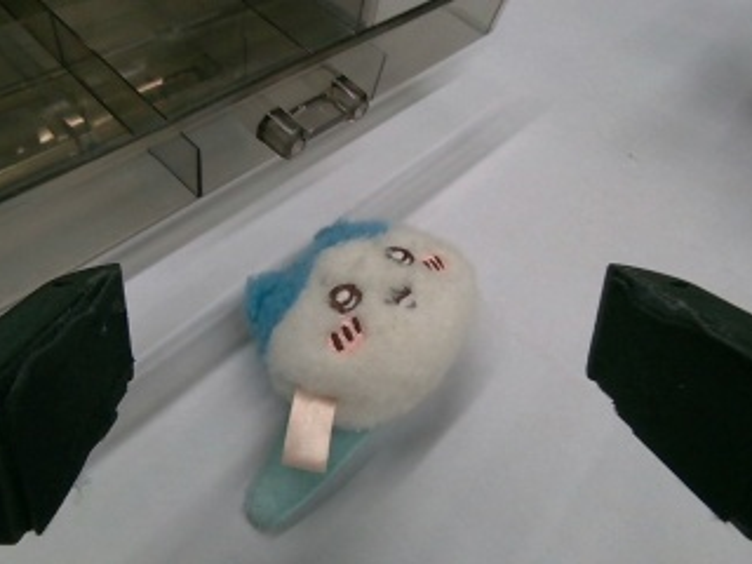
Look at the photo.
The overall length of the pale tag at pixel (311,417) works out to 16 mm.
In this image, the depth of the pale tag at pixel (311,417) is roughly 119 mm.
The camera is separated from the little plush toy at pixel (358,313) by 125 mm.
